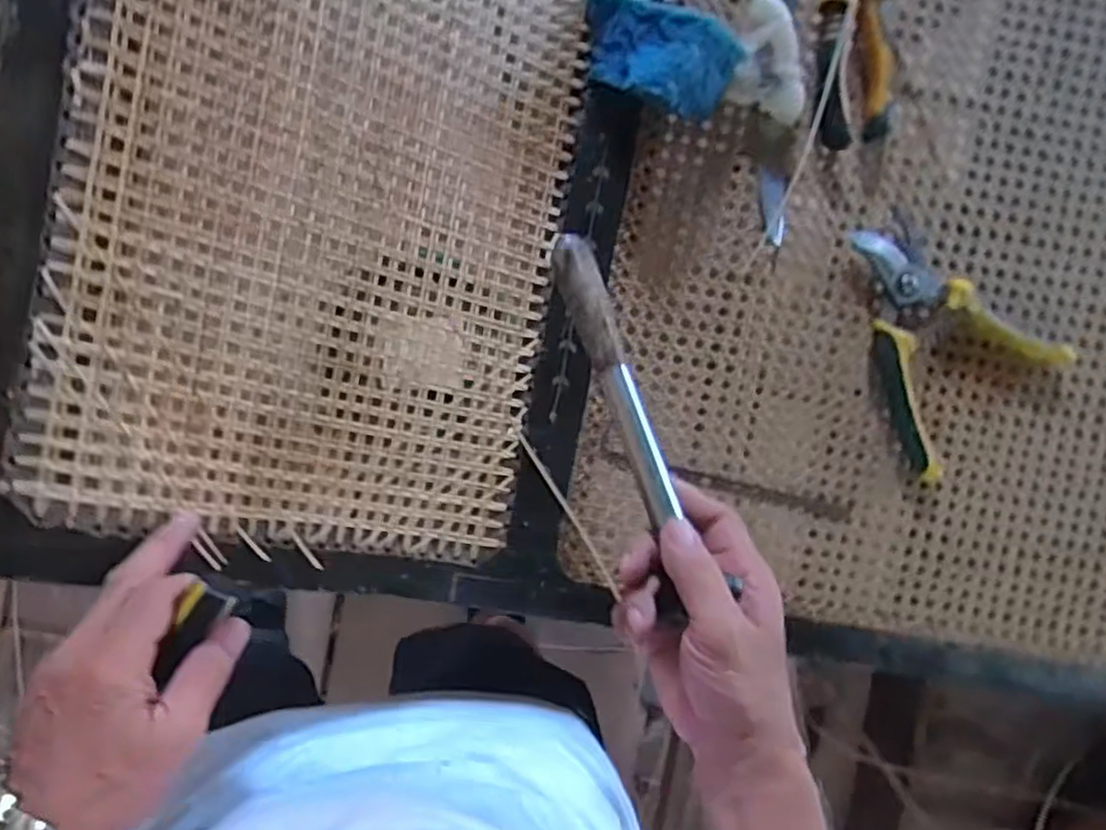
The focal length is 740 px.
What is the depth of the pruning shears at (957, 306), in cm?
54.2
